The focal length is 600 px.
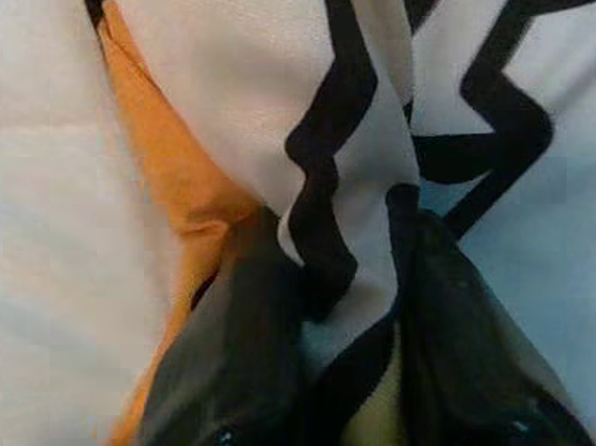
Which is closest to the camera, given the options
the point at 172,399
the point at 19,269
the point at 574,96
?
the point at 172,399

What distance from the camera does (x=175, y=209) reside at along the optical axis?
0.296ft

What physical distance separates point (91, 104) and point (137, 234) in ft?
0.081

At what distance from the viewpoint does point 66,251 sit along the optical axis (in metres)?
0.109

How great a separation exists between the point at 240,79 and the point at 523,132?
0.046m

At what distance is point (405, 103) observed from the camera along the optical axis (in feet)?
0.281

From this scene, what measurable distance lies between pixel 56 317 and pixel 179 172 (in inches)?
1.65

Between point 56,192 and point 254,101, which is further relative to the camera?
point 56,192

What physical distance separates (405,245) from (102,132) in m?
0.064

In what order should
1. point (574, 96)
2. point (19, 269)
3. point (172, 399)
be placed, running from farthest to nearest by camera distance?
point (19, 269), point (574, 96), point (172, 399)

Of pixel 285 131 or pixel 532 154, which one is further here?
pixel 532 154

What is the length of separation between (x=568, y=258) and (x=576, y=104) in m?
0.024

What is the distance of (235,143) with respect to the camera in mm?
72

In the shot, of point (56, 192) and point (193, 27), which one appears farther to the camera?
point (56, 192)

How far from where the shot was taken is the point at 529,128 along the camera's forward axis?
0.293ft

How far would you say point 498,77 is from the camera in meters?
0.088

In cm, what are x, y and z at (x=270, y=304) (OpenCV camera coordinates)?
(-0.3, 0.9, 6.6)

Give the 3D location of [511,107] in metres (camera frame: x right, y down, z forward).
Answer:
(0.032, -0.017, 0.089)

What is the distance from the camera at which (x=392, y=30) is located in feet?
0.259

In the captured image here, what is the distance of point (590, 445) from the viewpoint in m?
0.063

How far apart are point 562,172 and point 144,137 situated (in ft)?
0.208

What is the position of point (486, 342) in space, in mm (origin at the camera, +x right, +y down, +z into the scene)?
(20, 13, 65)

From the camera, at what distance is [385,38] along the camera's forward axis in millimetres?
79
